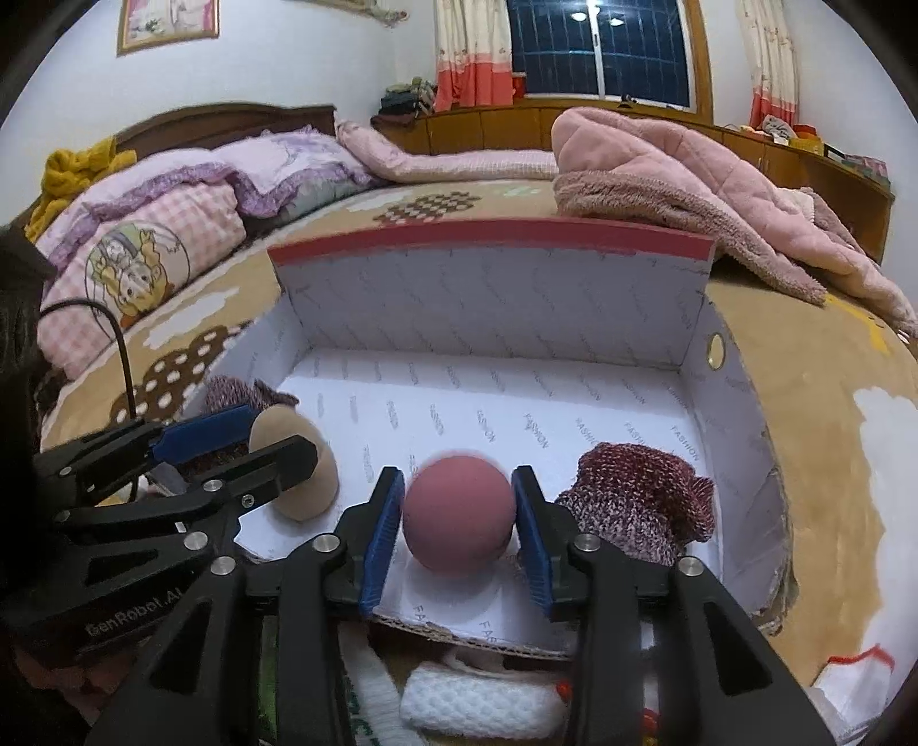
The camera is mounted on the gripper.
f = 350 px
> width of the dusty-pink round foam ball?
I'd put it at 3.4 centimeters.
